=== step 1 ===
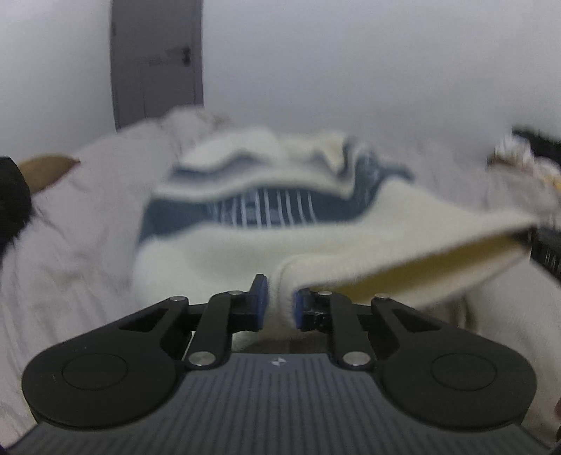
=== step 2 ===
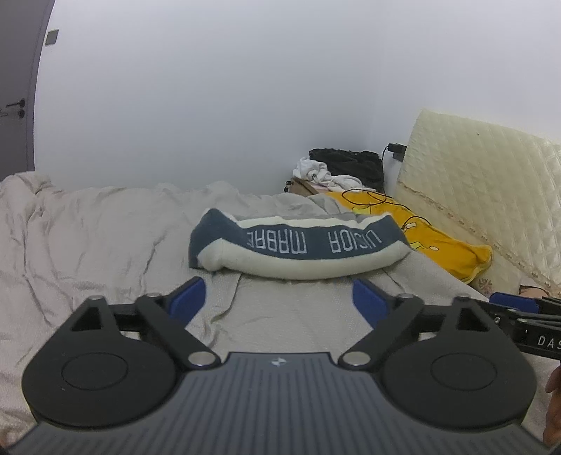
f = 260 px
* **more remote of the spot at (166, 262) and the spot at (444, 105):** the spot at (444, 105)
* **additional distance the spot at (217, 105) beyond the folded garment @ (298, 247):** 56.6 cm
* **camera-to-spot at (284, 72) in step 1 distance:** 106.2 cm
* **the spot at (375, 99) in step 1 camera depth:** 100.2 cm
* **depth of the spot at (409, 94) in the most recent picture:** 106.5 cm
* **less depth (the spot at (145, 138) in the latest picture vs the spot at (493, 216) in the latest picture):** the spot at (493, 216) in the latest picture
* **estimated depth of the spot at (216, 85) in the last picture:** 108.7 cm
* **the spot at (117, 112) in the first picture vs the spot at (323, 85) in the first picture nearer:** the spot at (323, 85) in the first picture
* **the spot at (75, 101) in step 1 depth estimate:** 116.5 cm
